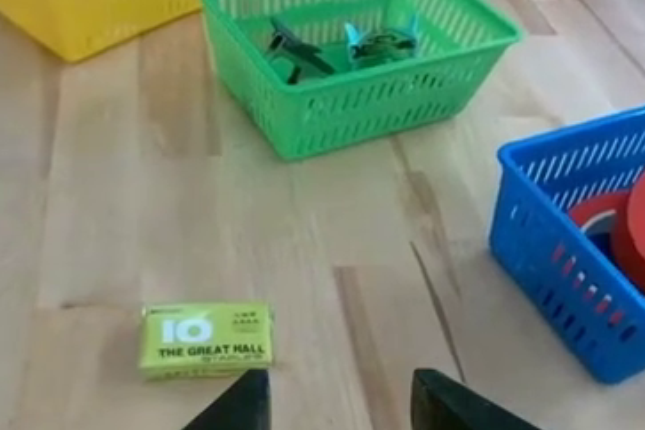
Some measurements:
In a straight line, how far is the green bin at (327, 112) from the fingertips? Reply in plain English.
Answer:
22 cm.
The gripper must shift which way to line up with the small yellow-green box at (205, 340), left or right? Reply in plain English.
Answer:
It's left for the small yellow-green box at (205, 340).
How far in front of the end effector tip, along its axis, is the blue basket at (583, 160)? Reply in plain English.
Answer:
Approx. 20 cm.
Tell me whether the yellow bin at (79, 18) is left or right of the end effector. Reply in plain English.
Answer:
The answer is left.
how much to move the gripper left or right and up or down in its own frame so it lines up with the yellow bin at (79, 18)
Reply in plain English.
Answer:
In the gripper's own frame, pointing the fingers straight at the yellow bin at (79, 18) calls for a shift of 14 cm to the left and 9 cm up.
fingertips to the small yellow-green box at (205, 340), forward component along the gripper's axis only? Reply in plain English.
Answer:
11 cm.
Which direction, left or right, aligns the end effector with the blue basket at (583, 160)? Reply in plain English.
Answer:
Right, no doubt.
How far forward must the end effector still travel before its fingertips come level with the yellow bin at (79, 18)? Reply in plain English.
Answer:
That'd be 27 cm.
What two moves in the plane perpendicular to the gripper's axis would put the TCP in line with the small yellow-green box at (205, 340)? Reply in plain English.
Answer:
You'd move 5 cm to the left and 4 cm down.
